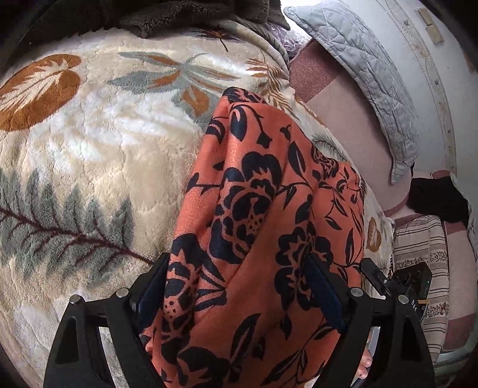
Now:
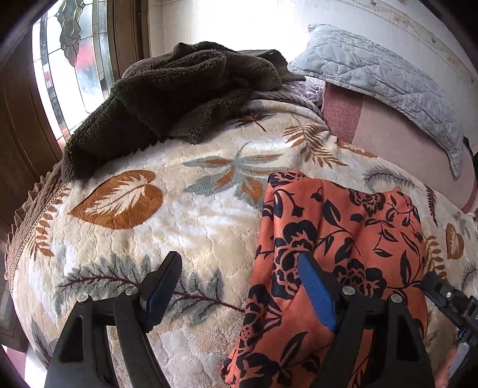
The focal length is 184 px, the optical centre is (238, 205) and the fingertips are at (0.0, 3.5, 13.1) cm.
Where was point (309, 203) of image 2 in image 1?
[277, 137]
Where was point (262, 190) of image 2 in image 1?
[208, 105]
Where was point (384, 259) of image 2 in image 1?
[334, 231]
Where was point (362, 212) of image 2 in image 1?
[321, 171]
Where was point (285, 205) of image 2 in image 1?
[250, 126]
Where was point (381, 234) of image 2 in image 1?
[333, 202]
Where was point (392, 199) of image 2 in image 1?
[345, 171]
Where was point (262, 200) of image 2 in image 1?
[206, 115]
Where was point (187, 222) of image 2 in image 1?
[99, 123]
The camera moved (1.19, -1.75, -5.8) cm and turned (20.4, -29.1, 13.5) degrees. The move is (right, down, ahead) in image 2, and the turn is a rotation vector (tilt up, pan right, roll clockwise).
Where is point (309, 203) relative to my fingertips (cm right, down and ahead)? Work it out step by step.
Match in image 1: (277, 137)
Lens distortion: small
With the camera's turn undone = (277, 137) rotated by (-20.4, 29.1, -13.5) degrees = (375, 178)
Shift in x = 375 − 309 = 66 px
Pixels from centre = 375 − 238 = 137 px
Depth = (focal length × move right − pixels from centre × move ahead) ÷ shift = (184 × 1.19 − 137 × (-5.8)) ÷ 66 = (218.96 − (-794.6)) ÷ 66 = 1013.56 ÷ 66 = 15.4 cm
Right of the camera ≈ 6.2 cm
Down from the camera ≈ -0.1 cm
From the fingertips = (right, down, depth) − fingertips = (6.2, -0.1, 15.4) − (0.0, 3.5, 13.1) = (6.2, -3.6, 2.3) cm
Between the fingers? no
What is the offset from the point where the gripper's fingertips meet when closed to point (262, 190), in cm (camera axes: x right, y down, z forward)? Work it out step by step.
Match in image 1: (208, 105)
Lens distortion: too large to triangulate
Estimated depth ≈ 24.1 cm
Right of the camera = (x − centre x) × depth ÷ focal length = (262 − 238) × 24.1 ÷ 184 = 3.1 cm
Down from the camera = (y − centre y) × depth ÷ focal length = (190 − 205) × 24.1 ÷ 184 = -2.0 cm
From the fingertips = (right, down, depth) − fingertips = (3.1, -2.0, 24.1) − (0.0, 3.5, 13.1) = (3.1, -5.5, 11.0) cm
Between the fingers? no
